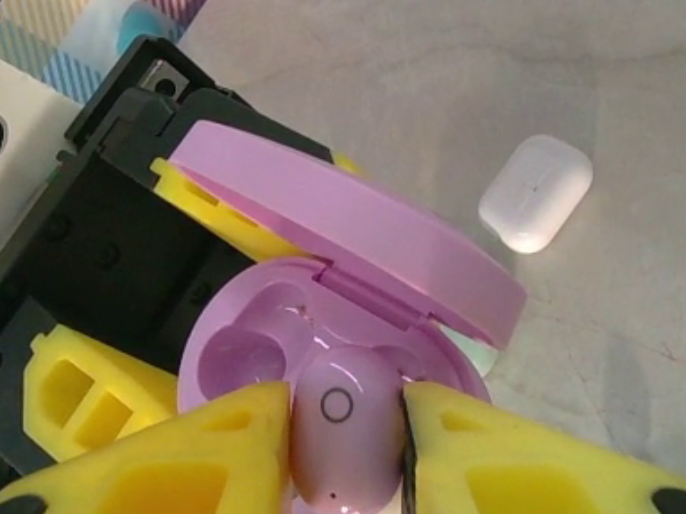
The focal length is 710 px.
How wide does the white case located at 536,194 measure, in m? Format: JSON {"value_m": 0.041}
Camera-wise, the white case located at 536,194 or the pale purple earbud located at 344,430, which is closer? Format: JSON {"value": "pale purple earbud"}
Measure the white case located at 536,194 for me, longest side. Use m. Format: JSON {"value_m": 0.058}
